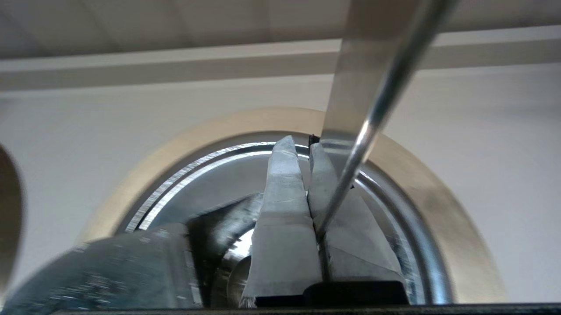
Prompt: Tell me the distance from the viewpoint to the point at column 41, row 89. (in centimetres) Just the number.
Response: 28.2

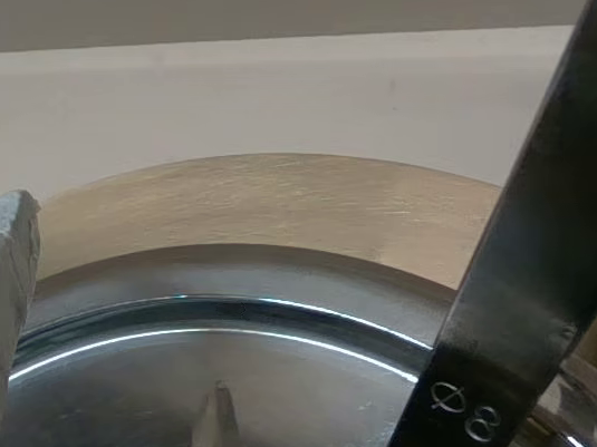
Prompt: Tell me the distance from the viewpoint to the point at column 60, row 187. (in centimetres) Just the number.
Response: 19.1

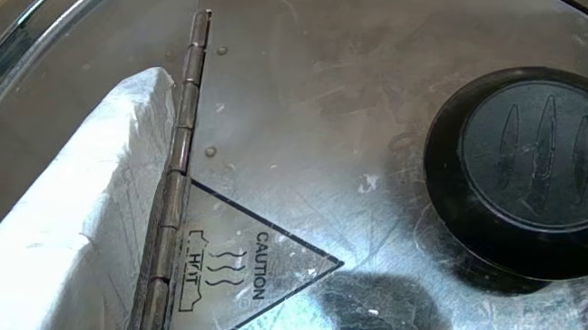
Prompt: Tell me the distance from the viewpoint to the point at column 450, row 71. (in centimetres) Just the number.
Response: 13.1

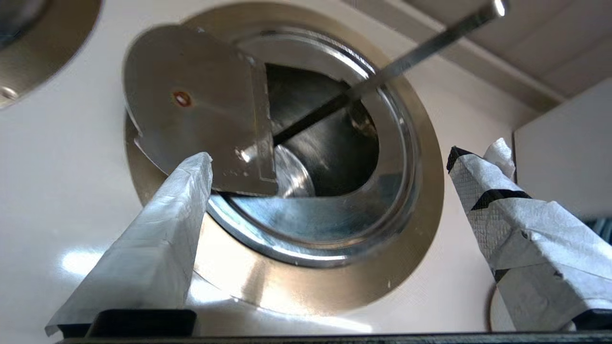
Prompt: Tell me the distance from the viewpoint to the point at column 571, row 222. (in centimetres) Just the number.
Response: 7.8

